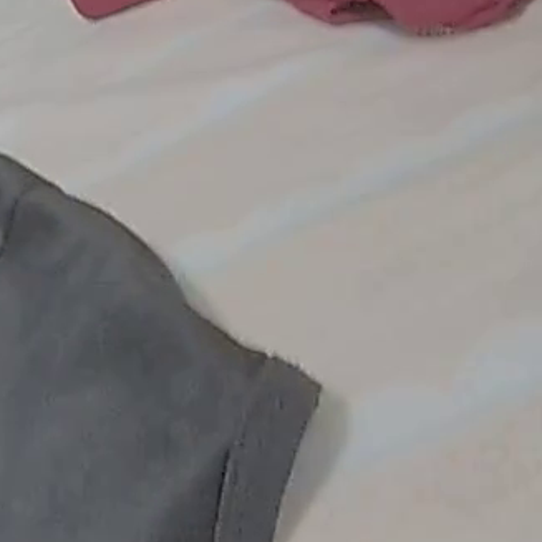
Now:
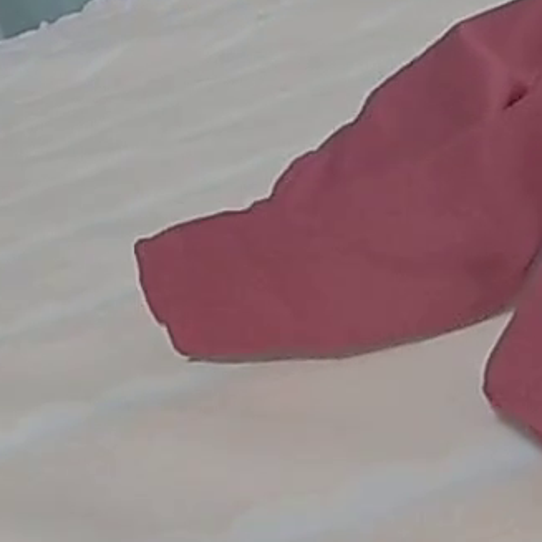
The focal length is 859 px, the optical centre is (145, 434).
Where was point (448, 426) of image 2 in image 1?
[229, 2]
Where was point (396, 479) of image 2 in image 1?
[193, 32]
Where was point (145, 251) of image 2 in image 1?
out of view
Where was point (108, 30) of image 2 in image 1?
out of view
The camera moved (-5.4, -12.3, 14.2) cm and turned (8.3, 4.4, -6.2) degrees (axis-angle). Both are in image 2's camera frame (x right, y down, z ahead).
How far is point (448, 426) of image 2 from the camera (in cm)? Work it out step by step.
In image 1: (229, 2)
Lens distortion: too large to triangulate
Depth by eye ~ 21.7 cm
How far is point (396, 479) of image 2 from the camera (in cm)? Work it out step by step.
In image 1: (193, 32)
Lens distortion: too large to triangulate
Depth by eye ~ 20.9 cm
